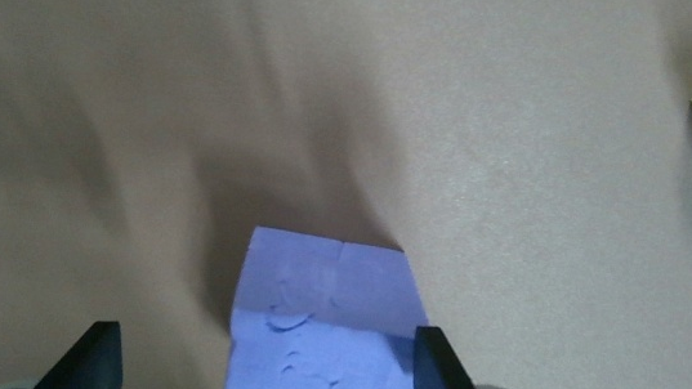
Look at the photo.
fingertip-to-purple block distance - 3 centimeters
